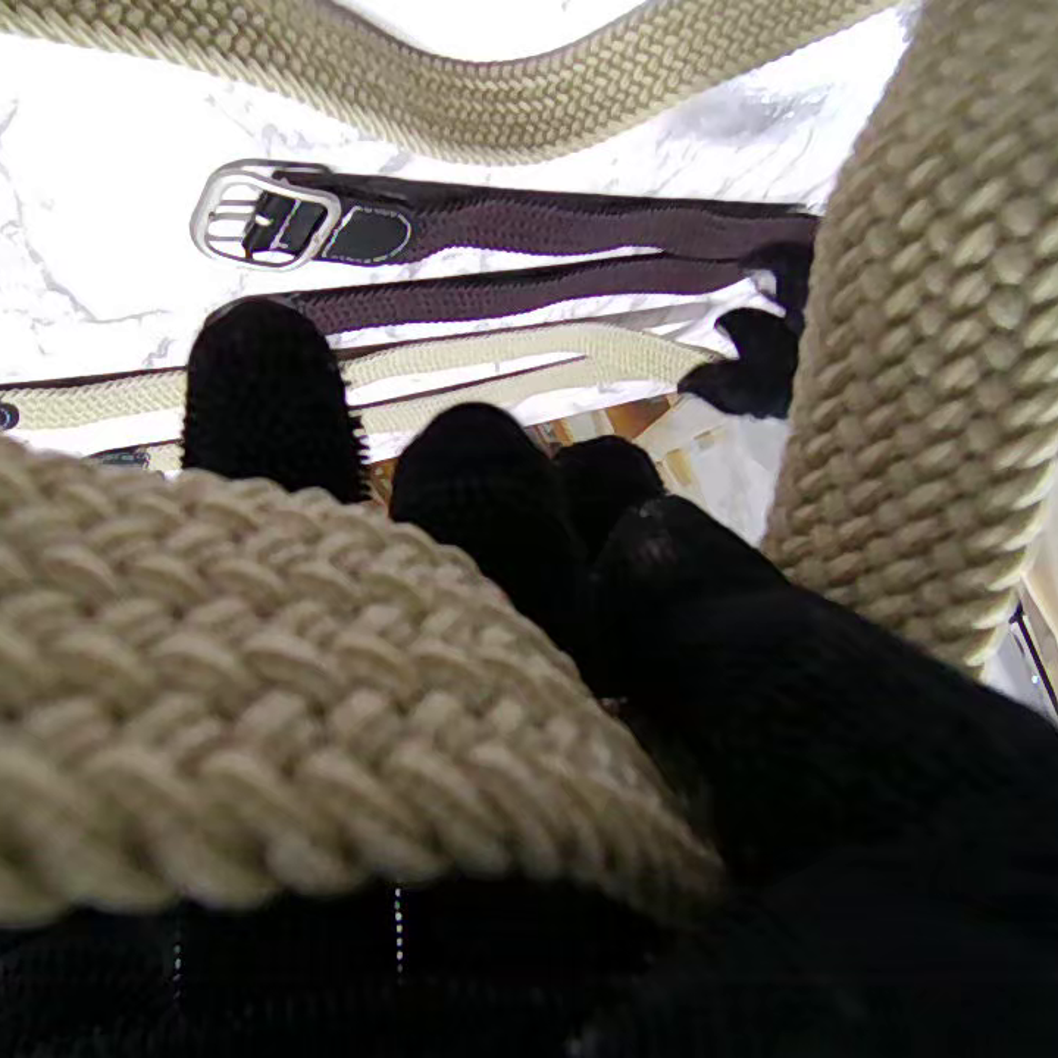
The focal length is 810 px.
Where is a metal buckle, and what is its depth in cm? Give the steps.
Location: (246, 178)
Endpoints: (197, 207), (339, 223)
Size in the image = sqrt((339 - 197)**2 + (223 - 207)**2) = 143 px
True size ~ 4.6 cm
Depth = focal length * true size / size in the image = 810 * 4.6 / 143 = 26.1 cm
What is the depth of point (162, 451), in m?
0.426
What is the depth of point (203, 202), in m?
0.253
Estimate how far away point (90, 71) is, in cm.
19.4
